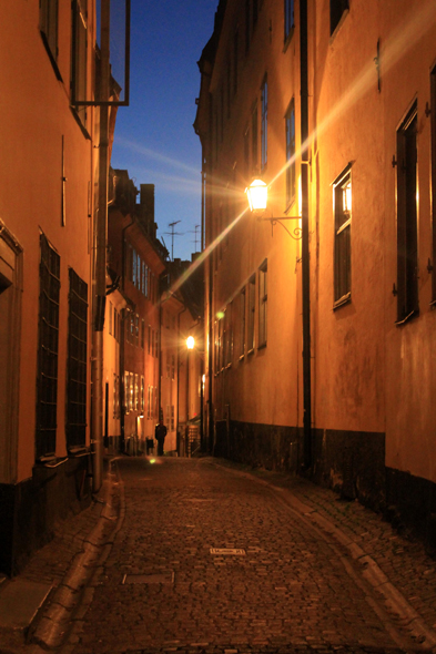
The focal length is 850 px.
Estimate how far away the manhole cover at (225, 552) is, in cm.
795.7
